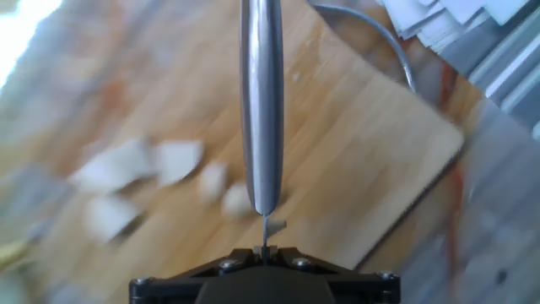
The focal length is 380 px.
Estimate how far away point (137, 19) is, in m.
0.318
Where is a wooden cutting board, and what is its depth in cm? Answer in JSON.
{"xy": [372, 143], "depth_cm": 32.4}
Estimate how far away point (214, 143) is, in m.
0.321
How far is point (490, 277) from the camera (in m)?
0.363
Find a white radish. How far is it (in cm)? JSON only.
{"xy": [213, 180], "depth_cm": 31.5}
